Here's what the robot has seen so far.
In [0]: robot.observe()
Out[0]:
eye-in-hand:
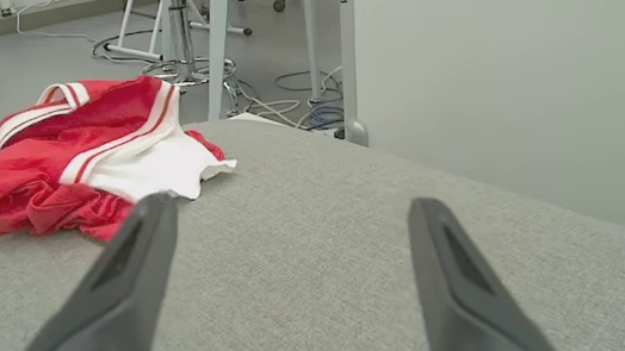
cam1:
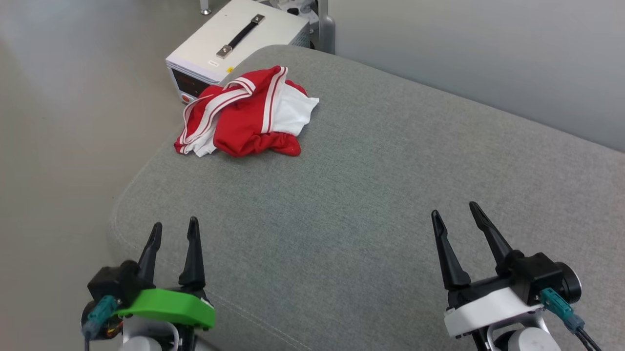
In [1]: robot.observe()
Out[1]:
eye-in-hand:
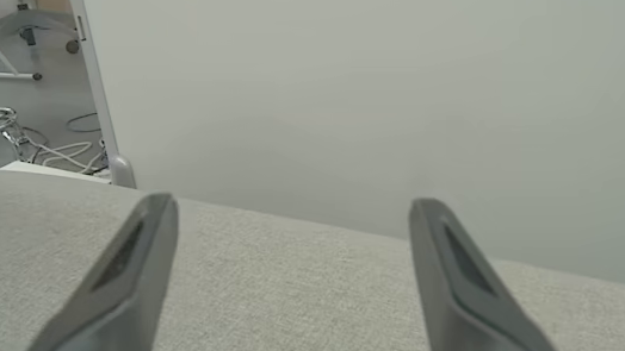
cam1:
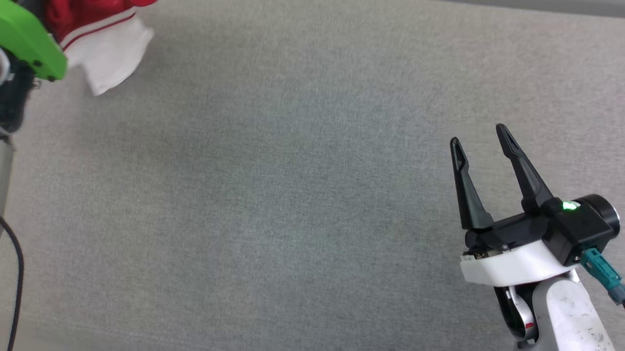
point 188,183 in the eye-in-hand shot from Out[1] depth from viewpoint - 81.1 centimetres.
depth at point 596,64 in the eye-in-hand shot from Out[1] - 49.2 centimetres.
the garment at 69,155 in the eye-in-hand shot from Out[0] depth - 42.1 centimetres.
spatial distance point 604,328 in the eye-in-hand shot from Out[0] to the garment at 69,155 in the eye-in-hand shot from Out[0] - 35.8 centimetres.
